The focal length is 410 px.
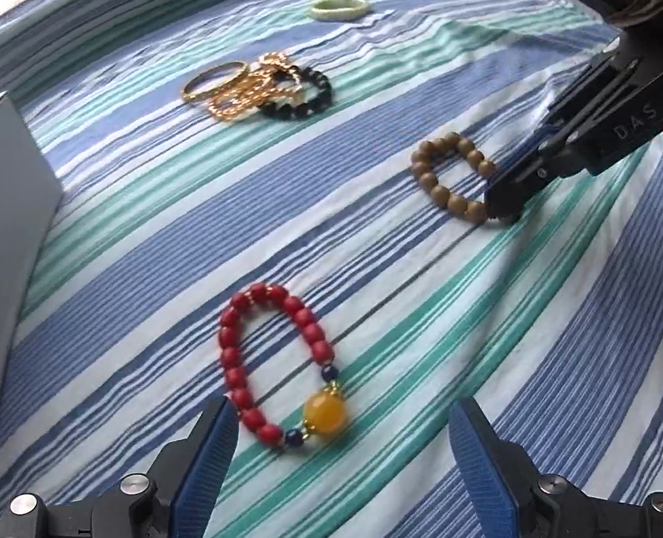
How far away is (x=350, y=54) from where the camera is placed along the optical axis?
359mm

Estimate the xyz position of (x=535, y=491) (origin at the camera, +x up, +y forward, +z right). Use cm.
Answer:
(-4.6, 6.8, 4.3)

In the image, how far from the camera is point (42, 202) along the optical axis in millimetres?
238

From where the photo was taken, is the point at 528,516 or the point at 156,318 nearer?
the point at 528,516

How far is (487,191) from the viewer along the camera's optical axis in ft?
0.660

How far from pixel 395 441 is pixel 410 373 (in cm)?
3.1

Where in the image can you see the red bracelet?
(278, 370)

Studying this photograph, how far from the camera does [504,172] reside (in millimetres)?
191

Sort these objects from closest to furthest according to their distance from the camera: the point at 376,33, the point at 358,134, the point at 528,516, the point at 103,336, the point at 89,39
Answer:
the point at 528,516 → the point at 103,336 → the point at 358,134 → the point at 376,33 → the point at 89,39

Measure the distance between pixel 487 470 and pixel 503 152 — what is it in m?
0.231

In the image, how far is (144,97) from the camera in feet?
1.132

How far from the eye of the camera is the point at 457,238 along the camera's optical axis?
212 millimetres

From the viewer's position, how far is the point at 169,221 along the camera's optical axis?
9.29 inches

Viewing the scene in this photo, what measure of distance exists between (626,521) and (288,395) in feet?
0.452

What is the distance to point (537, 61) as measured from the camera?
351 mm

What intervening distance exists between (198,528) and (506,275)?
0.179 metres

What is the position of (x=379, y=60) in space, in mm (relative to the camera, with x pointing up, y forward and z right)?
(197, 344, 44)

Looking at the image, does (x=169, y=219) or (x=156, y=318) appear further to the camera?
(x=169, y=219)
